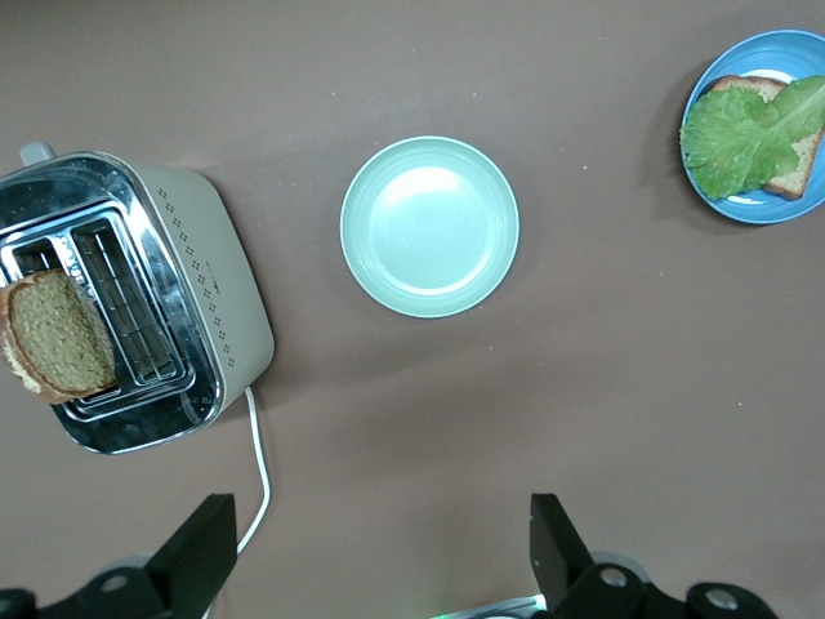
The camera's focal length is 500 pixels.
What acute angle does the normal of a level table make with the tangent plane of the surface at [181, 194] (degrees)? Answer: 1
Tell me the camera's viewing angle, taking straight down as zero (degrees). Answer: 10
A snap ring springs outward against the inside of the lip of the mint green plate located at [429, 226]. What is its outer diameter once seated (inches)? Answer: 7
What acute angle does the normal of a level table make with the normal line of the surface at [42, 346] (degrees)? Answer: 81
